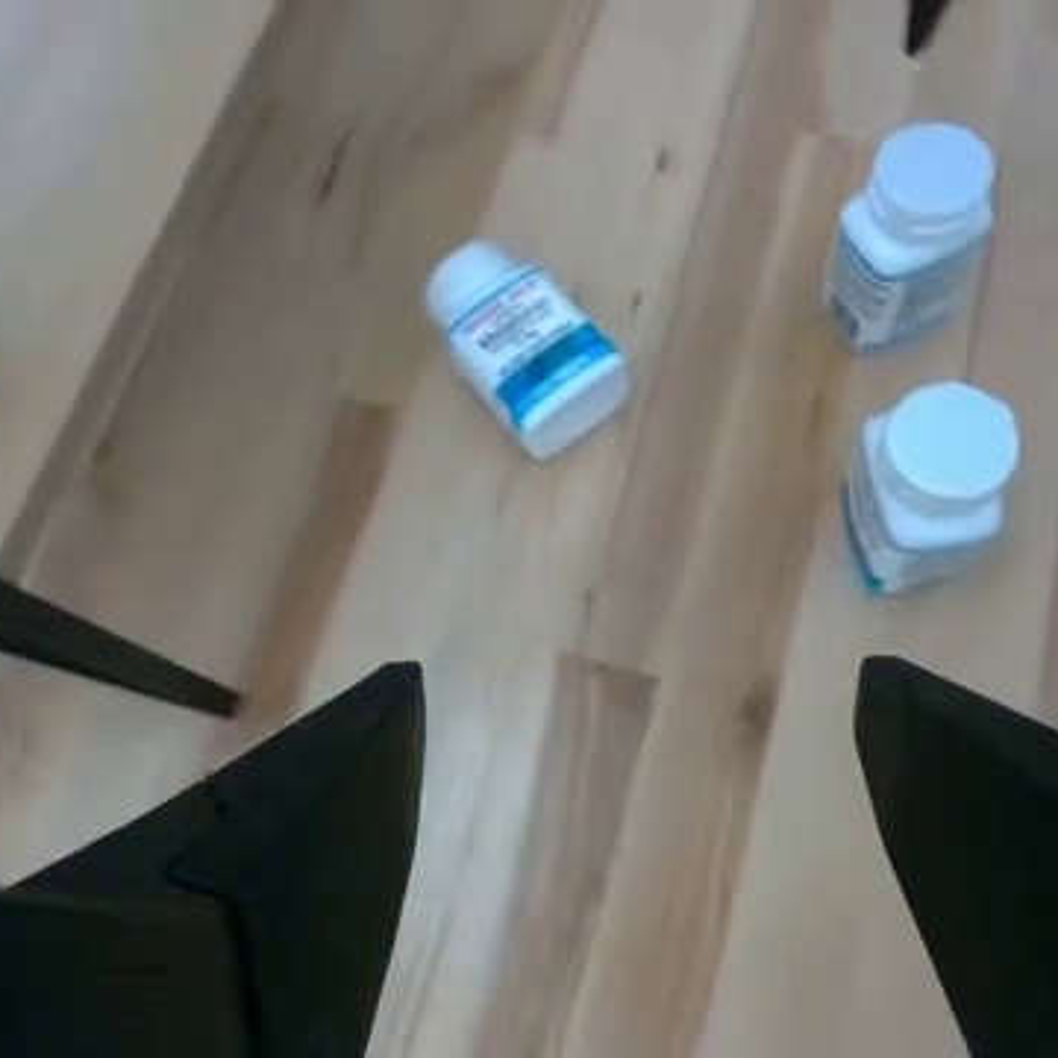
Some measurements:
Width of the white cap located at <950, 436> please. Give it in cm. 3.9 centimeters
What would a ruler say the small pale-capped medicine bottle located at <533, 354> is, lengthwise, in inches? 3.6 inches
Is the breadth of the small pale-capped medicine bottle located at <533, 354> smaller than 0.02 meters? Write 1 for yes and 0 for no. 0
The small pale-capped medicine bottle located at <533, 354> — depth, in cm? 36.5 centimeters
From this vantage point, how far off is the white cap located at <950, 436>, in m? 0.288 meters
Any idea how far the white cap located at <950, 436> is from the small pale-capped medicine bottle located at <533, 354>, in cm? 15.5 centimeters
